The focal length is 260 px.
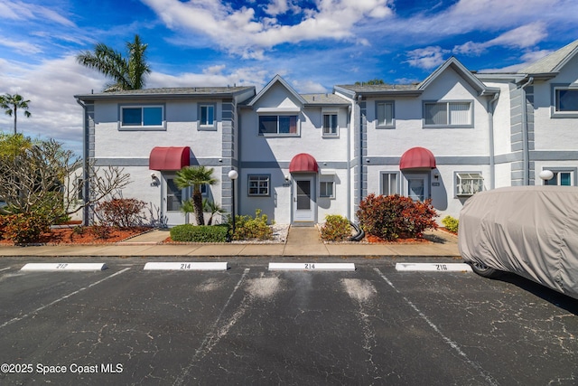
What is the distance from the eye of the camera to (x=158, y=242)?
10.0m

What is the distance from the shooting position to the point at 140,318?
14.6ft

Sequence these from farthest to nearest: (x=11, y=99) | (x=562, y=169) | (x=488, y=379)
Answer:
(x=11, y=99)
(x=562, y=169)
(x=488, y=379)

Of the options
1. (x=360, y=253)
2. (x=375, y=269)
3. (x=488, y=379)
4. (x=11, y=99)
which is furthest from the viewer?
(x=11, y=99)

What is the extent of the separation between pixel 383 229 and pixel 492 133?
825cm

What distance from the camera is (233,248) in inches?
366

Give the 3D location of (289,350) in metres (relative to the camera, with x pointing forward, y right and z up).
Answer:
(3.55, 0.01, -2.15)

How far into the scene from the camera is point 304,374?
3.09 meters

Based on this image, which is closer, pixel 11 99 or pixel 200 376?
pixel 200 376

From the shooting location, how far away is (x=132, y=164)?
13078 millimetres

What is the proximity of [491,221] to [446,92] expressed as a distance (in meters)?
10.0

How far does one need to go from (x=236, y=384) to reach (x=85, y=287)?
5.07 m

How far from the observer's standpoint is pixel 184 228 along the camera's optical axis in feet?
33.2

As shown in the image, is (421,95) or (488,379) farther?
(421,95)

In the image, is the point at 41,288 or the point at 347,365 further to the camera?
the point at 41,288

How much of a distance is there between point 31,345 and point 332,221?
9005 mm

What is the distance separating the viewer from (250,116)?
46.7 feet

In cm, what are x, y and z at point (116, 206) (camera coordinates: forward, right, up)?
(1174, -783, -61)

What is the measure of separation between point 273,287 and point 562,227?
5.29 meters

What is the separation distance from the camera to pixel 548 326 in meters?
4.07

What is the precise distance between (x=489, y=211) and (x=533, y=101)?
31.7 feet

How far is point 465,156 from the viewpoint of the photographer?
12930 mm

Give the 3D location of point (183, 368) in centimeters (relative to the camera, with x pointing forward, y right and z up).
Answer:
(321, -130, -217)
